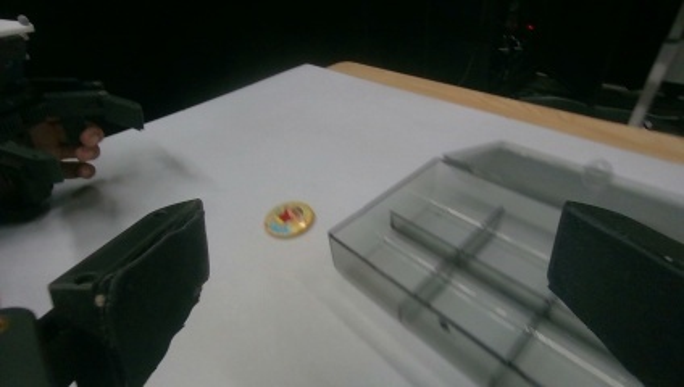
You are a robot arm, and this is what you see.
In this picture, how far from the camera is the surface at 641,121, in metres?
1.386 m
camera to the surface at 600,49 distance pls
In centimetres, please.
145.7 cm
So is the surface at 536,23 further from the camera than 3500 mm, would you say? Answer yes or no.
no
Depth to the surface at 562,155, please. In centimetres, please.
35.2 cm
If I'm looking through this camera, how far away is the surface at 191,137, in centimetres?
46.8 cm
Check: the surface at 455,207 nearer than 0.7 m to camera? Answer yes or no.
yes
